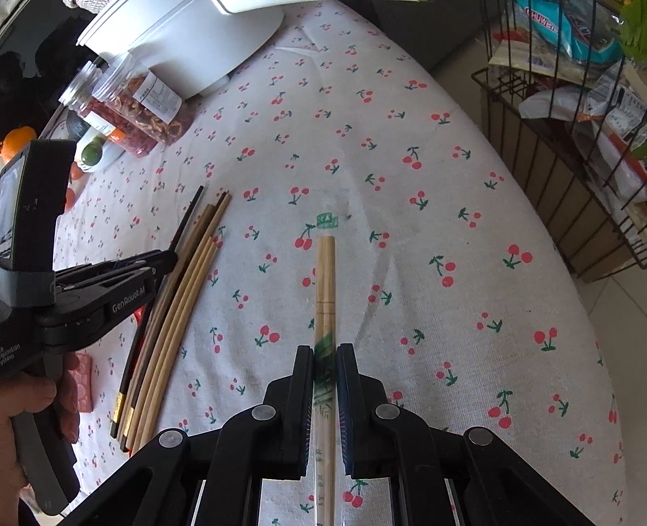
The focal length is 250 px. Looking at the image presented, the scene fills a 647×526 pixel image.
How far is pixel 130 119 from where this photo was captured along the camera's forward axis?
0.245m

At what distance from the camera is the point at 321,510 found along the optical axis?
0.099 m

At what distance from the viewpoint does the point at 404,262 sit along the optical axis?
0.524 feet

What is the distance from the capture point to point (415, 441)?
0.066 meters

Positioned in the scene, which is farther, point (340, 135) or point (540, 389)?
point (340, 135)

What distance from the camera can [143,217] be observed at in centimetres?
27.1

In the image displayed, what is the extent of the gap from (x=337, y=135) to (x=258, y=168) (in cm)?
6.8

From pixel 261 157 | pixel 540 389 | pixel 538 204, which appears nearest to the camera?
pixel 540 389

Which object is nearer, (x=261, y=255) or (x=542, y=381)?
(x=542, y=381)

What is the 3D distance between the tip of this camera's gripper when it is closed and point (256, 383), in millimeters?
68

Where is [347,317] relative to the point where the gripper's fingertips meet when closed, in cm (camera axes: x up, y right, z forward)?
(1.1, 1.1, 3.5)

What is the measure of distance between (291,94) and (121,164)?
0.279 metres

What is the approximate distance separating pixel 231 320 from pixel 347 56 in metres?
0.257

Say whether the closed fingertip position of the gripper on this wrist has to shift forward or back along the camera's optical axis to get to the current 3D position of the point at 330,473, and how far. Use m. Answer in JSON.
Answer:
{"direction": "back", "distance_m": 0.023}

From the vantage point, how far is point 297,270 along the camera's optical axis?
0.185m

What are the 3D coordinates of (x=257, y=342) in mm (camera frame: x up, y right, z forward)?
(-44, -42, 180)

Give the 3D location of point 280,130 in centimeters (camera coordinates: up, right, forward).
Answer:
(11.9, -3.7, 22.9)

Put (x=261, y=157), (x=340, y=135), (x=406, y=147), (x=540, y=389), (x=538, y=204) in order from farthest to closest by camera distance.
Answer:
1. (x=538, y=204)
2. (x=261, y=157)
3. (x=340, y=135)
4. (x=406, y=147)
5. (x=540, y=389)

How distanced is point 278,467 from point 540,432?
0.126m

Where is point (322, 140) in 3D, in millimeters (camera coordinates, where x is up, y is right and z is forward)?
(99, -2, 209)

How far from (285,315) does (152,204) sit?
0.206m

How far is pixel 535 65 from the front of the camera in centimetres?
18.6

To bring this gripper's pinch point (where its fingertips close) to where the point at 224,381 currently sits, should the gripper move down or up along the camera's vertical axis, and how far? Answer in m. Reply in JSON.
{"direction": "down", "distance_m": 0.036}

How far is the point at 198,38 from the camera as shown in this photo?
219 millimetres

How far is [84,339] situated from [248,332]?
0.104m

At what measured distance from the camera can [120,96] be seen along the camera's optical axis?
211mm

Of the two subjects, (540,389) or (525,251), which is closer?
(540,389)
